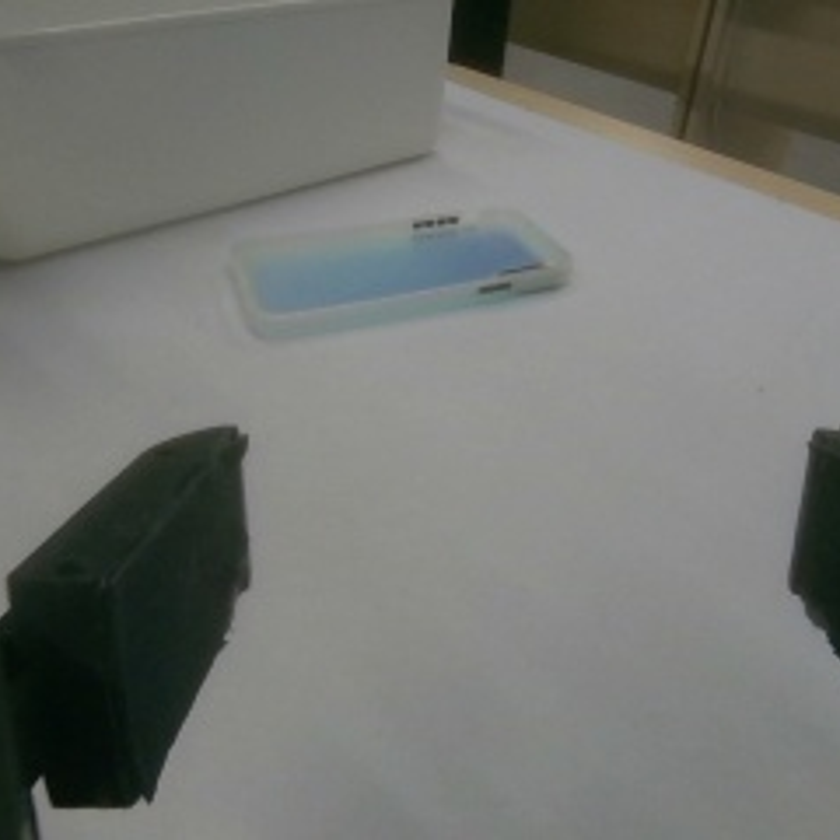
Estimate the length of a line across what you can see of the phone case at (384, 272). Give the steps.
True span: about 15.3 cm
Edges: (238, 293), (557, 248)
Span in the image = sqrt((557 - 238)^2 + (293 - 248)^2) = 322 px
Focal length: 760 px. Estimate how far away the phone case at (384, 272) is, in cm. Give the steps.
Distance = focal length * true span / span in the image = 760 * 15.3 / 322 = 36.1 cm
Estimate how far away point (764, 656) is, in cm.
20.2
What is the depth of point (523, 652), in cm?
20.1
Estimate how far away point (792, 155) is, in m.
2.14
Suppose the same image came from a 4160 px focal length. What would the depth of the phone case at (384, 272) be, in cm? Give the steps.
Distance = focal length * true span / span in the image = 4160 * 15.3 / 322 = 197.7 cm
